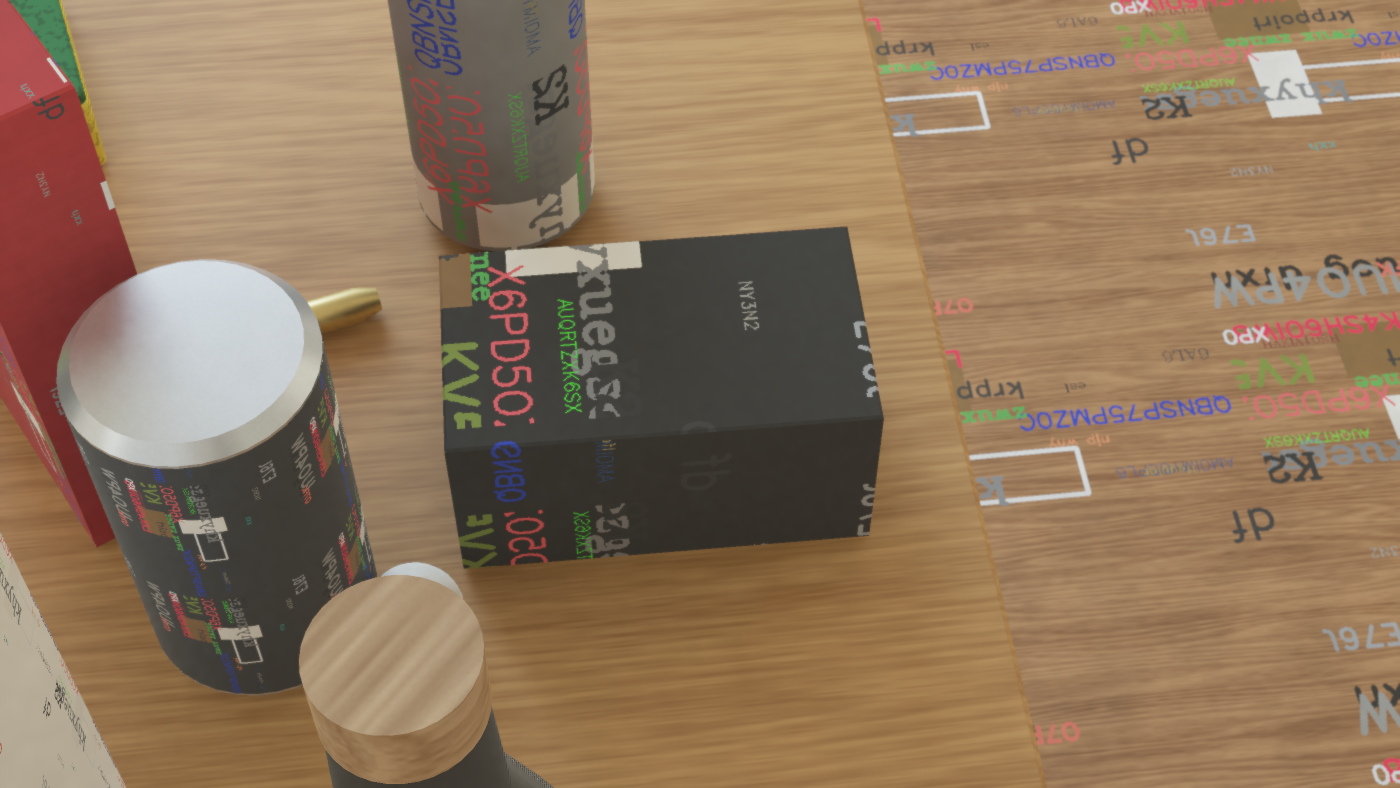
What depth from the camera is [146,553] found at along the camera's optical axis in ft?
1.741

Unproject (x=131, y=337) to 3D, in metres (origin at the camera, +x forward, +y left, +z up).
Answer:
(0.511, 0.142, 0.014)

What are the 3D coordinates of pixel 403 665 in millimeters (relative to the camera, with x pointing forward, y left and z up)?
(331, 48, -44)

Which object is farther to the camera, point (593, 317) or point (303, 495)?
point (593, 317)

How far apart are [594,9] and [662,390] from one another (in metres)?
0.235

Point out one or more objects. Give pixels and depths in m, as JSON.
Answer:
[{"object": "can", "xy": [218, 464], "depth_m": 0.495}]

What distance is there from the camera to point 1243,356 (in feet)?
5.321

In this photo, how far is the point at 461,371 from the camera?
1.907 ft

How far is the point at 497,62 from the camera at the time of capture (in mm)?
614

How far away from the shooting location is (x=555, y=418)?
0.571 metres

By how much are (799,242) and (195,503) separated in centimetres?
20.1

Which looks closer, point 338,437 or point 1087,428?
point 338,437

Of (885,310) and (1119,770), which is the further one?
(1119,770)

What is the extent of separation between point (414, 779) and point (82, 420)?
0.200 m

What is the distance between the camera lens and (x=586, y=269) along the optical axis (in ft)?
1.983

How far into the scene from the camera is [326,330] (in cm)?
66.3

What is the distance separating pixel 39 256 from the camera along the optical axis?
52.4 centimetres

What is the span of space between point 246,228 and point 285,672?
7.25 inches
